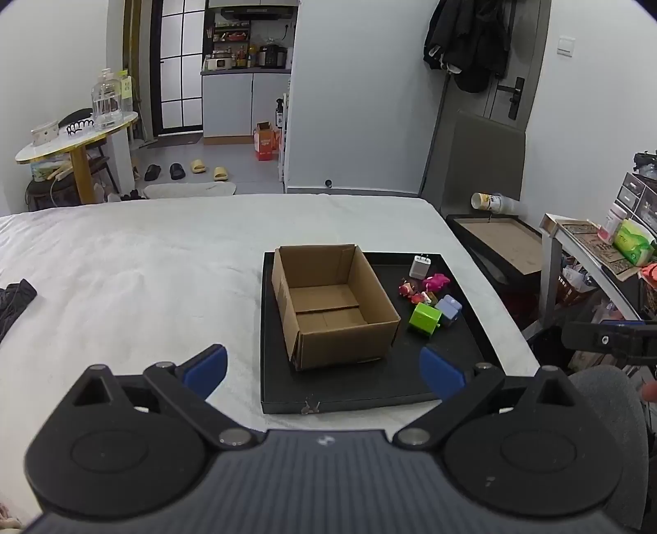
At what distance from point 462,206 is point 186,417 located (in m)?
1.13

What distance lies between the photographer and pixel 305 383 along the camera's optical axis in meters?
0.43

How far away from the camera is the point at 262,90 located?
2336 millimetres

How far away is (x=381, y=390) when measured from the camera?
431 millimetres

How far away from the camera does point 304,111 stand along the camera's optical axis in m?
1.57

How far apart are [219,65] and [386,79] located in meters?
1.64

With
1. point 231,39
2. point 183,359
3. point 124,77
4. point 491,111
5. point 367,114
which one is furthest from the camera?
point 231,39

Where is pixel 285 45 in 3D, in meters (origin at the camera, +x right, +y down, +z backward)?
(-0.407, -2.300, -2.407)

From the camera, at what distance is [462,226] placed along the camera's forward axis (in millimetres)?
833

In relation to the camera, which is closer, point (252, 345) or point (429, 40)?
point (252, 345)

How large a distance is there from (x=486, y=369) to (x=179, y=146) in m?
3.11

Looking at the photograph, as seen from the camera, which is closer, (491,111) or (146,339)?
(146,339)

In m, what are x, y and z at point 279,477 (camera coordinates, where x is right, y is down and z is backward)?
(-0.009, 0.037, -0.047)

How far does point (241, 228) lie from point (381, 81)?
1.34m

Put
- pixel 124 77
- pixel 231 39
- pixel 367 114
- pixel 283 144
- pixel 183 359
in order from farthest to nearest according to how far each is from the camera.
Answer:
pixel 231 39 > pixel 283 144 > pixel 367 114 > pixel 124 77 > pixel 183 359

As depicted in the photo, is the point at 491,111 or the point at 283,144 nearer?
the point at 491,111

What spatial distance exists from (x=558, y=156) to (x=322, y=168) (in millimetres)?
1337

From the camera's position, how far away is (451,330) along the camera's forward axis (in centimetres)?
54.0

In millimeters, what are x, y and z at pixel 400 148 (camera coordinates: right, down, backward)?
(465, -789, -1756)

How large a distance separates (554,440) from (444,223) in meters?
0.89

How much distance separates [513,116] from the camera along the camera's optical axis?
39.50 inches

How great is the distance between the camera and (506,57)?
92.4 cm

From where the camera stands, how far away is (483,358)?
0.49 metres
